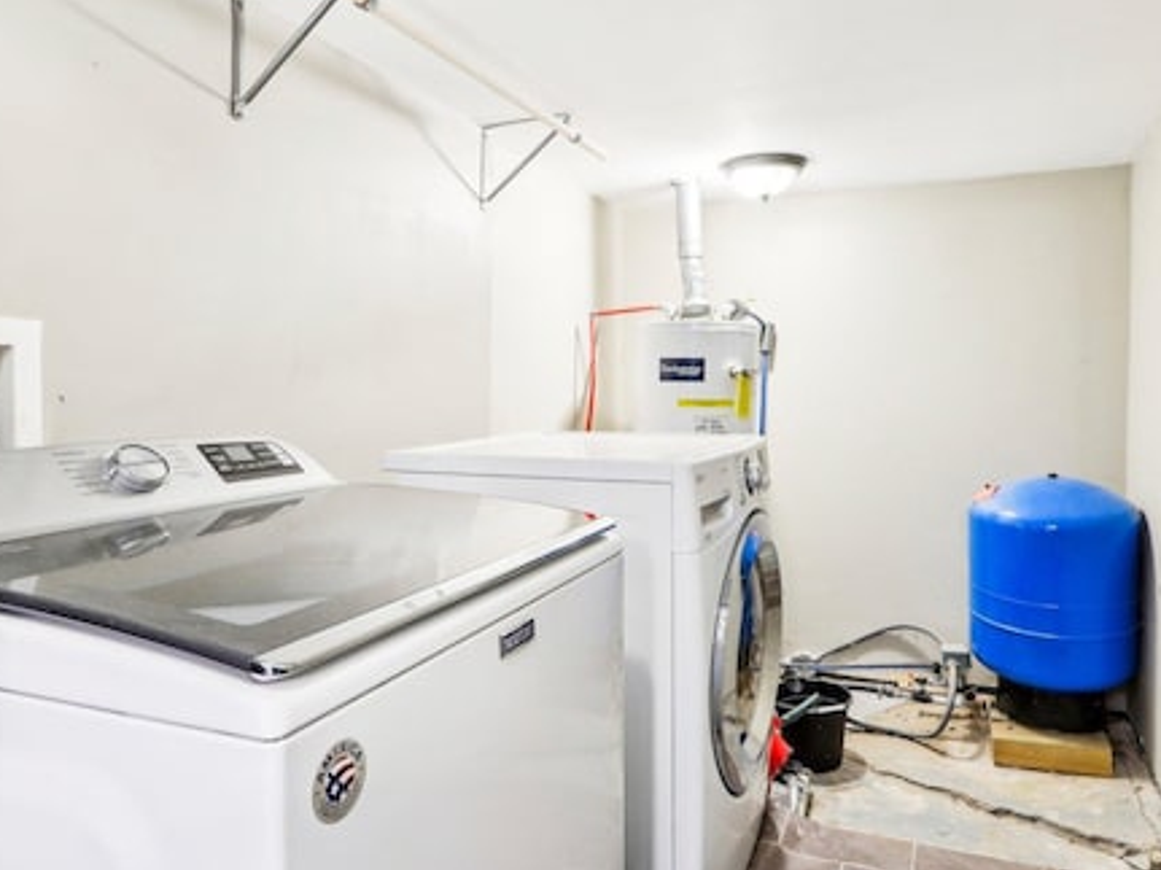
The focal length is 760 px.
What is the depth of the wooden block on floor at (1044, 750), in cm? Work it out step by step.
Edge pixels: (988, 739), (1114, 758)
True size ≈ 40.9 cm
Size in the image = √((1114 - 988)² + (758 - 739)²) = 127 px
Distance = focal length · true size / size in the image = 760 · 40.9 / 127 = 244.8 cm
